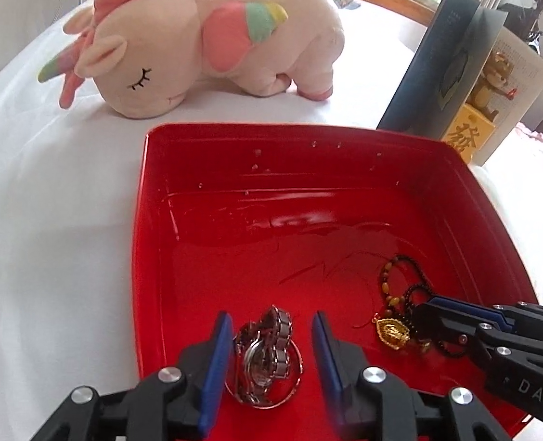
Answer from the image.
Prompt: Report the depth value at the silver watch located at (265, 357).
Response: Roughly 141 millimeters from the viewpoint.

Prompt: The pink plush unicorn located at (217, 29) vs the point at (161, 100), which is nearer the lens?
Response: The pink plush unicorn located at (217, 29) sits closer.

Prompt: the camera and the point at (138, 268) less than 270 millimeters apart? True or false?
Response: True.

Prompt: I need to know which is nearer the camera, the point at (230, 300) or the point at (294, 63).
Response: The point at (230, 300) is the nearer one.

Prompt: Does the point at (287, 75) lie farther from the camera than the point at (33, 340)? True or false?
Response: True.

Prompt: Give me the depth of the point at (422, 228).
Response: Its depth is about 252 millimeters.

